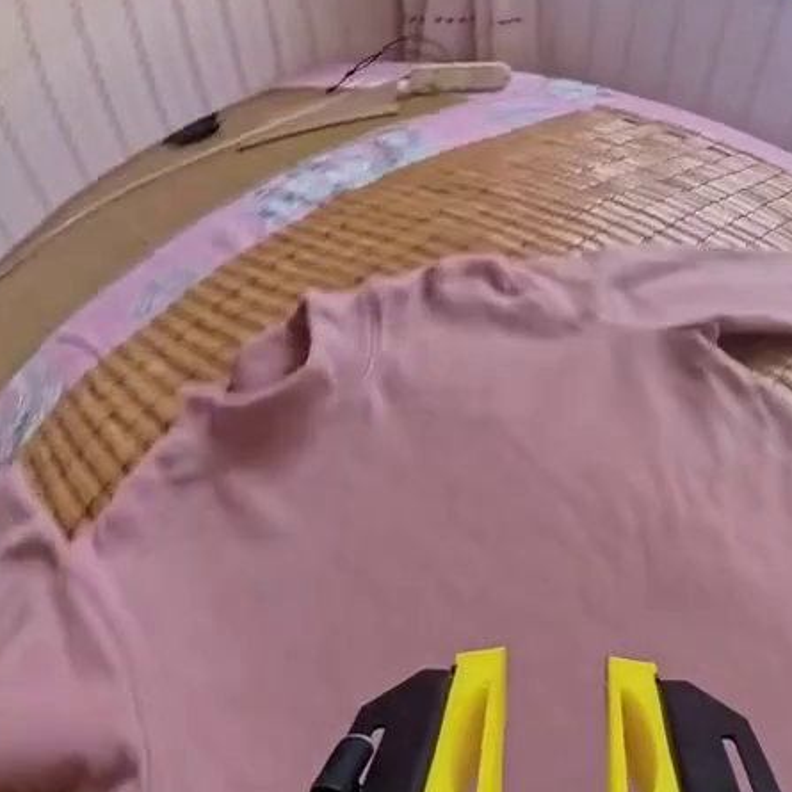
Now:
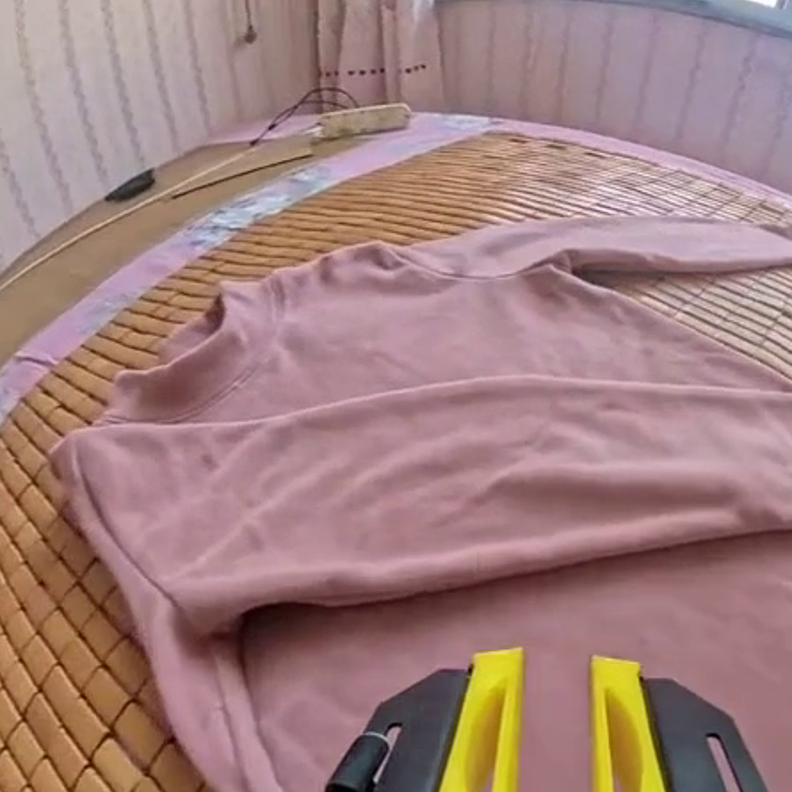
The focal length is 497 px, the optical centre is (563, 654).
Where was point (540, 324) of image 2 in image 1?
[680, 417]
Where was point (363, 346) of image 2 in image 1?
[477, 407]
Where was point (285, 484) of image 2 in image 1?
[390, 598]
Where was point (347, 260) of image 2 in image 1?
[456, 275]
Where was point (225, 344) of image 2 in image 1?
[311, 382]
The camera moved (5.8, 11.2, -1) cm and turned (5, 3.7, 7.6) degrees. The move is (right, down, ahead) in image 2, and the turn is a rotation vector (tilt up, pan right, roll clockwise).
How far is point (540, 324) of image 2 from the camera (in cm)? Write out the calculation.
In image 1: (680, 417)
Lens distortion: too large to triangulate
Estimated depth: about 35.1 cm
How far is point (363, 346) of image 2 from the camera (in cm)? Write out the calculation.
In image 1: (477, 407)
Lens distortion: too large to triangulate
Estimated depth: about 32.8 cm
